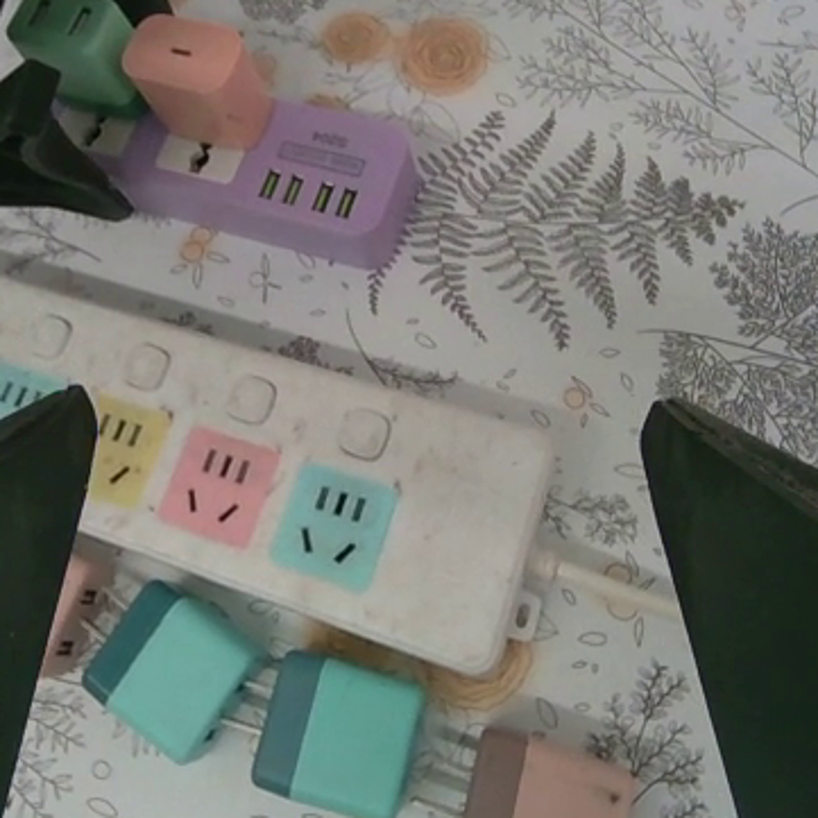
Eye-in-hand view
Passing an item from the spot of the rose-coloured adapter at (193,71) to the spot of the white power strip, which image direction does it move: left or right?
right
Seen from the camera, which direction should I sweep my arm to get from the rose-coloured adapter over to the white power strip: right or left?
right
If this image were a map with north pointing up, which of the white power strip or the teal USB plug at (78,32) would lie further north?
the teal USB plug
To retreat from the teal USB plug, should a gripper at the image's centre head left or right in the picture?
right
